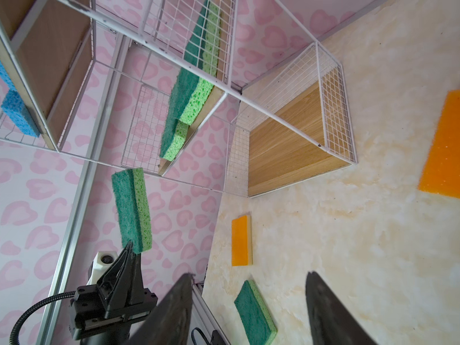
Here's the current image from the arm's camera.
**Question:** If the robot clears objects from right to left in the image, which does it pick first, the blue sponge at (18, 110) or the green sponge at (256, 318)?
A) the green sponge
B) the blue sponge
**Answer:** A)

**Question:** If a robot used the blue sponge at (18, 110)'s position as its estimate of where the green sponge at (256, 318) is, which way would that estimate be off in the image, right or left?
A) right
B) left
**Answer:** B)

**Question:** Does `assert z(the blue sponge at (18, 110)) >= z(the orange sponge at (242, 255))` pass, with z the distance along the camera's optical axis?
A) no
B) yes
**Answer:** A)

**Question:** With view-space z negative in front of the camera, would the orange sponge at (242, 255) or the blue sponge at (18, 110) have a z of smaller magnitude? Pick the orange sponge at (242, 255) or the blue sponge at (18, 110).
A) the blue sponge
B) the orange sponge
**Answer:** A)

